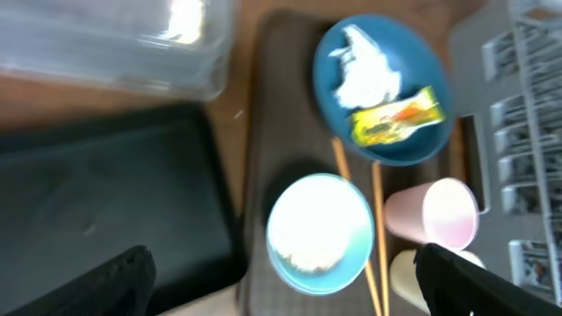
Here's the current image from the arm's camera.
In this image, the dark-blue bowl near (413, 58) sits on the gripper's right.
The approach-axis offset between the TCP and the dark-blue bowl is 345mm.
